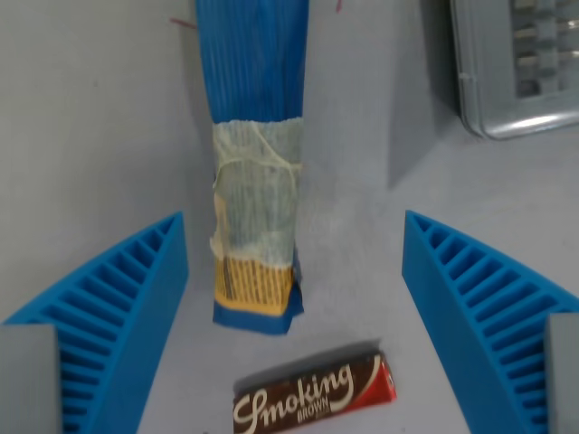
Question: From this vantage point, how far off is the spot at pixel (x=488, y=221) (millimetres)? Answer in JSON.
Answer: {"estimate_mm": 234}

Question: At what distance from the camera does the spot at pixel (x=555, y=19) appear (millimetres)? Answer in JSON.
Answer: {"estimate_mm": 190}

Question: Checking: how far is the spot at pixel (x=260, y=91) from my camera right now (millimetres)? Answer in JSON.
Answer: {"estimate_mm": 176}

